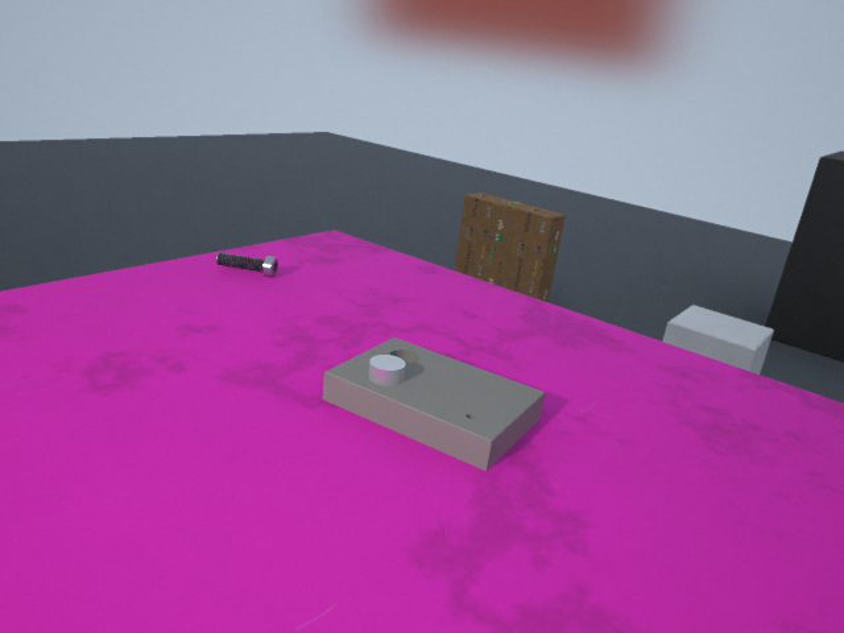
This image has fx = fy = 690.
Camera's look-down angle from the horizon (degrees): 21
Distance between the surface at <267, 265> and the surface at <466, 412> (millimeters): 239
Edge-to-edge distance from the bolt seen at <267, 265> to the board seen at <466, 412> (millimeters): 150
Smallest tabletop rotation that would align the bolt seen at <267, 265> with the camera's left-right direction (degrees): 8
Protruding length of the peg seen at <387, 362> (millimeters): 9
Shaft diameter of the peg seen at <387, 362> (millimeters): 18
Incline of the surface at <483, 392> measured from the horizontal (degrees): 0
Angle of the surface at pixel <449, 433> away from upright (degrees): 1
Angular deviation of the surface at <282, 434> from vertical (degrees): 90
